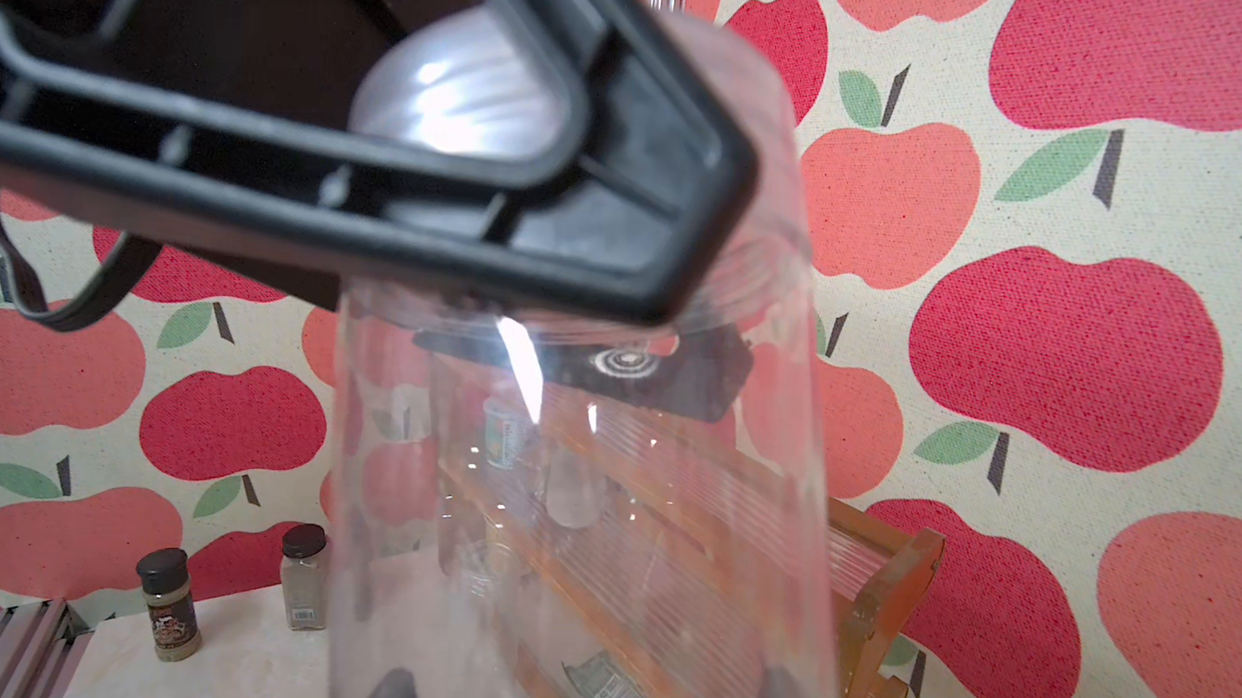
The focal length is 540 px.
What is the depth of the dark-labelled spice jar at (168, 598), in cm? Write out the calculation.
Actual span ≈ 11.2 cm
Opposite edges: (159, 550), (181, 658)
Apparent span = √((181 - 159)² + (658 - 550)²) = 110 px
Distance = focal length × actual span / apparent span = 540 × 11.2 / 110 = 55.0 cm
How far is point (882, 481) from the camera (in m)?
0.508
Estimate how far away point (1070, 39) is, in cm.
37.1
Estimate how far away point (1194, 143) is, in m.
0.323
